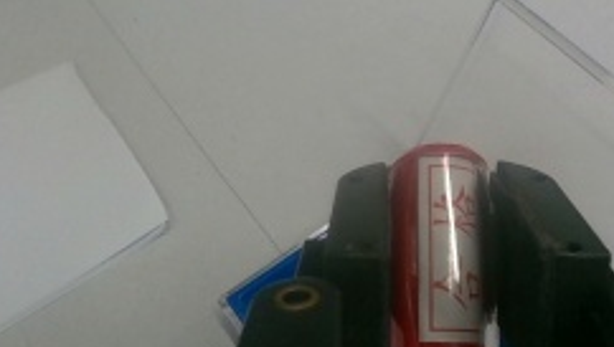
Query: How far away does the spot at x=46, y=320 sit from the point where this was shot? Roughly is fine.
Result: 22 centimetres
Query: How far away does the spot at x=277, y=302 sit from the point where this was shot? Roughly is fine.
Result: 7 centimetres
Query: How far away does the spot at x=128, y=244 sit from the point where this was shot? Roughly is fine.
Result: 23 centimetres
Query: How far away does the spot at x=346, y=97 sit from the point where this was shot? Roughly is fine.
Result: 26 centimetres
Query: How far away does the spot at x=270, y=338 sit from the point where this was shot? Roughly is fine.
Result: 6 centimetres
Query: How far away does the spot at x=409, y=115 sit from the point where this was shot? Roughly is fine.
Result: 25 centimetres
